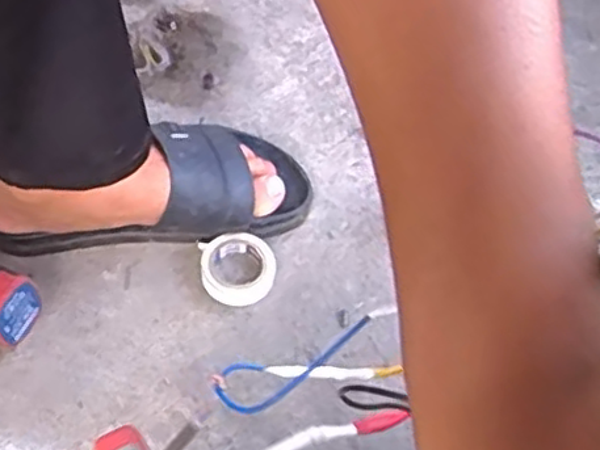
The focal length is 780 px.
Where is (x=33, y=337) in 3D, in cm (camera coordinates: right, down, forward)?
(-20.8, 8.9, 58.6)

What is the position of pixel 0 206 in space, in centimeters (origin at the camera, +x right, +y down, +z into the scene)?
(-22.6, -1.4, 56.3)

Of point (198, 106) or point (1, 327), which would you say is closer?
point (1, 327)

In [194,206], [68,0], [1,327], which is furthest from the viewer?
[194,206]

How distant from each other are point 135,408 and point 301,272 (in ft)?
0.575

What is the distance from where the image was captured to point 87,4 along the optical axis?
376 millimetres

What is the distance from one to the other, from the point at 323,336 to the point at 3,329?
245 millimetres

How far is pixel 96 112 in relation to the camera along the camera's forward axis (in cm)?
43.8

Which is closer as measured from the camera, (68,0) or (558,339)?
(558,339)

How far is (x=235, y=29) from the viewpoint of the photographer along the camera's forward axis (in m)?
0.790

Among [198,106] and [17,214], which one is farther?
[198,106]

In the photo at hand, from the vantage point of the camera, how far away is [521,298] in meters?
0.225

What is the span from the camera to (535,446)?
0.225 metres

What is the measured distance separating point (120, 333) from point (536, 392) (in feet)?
1.401

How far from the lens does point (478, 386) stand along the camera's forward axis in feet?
0.757

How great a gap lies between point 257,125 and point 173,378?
0.853 feet

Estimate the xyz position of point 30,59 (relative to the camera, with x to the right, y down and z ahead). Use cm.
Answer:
(-13.8, -8.6, 38.3)

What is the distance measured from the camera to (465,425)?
234 mm

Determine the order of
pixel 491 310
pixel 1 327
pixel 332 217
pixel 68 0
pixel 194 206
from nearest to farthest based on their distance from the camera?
1. pixel 491 310
2. pixel 68 0
3. pixel 1 327
4. pixel 194 206
5. pixel 332 217

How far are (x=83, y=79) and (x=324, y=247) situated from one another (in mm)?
302

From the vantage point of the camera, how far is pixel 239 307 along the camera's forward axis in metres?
0.619

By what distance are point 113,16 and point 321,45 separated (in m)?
0.413

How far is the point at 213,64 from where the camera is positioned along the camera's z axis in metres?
0.763
